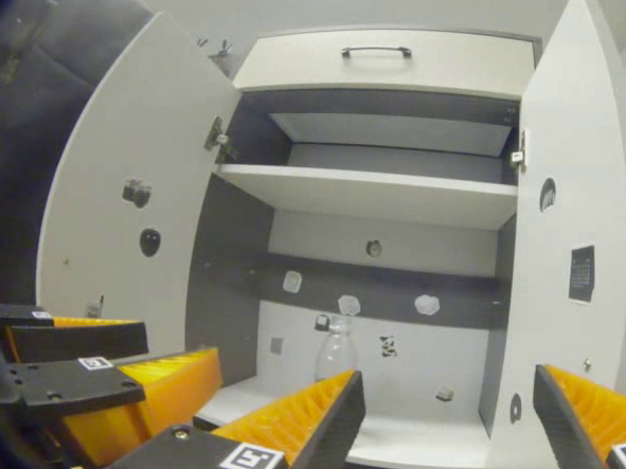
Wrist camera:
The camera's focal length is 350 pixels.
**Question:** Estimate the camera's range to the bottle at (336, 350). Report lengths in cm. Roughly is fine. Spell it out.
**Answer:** Forty-seven centimetres.

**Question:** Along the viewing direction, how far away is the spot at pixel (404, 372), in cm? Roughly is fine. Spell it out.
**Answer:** Sixty-three centimetres.

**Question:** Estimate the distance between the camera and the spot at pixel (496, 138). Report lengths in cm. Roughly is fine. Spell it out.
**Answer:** Fifty-two centimetres.

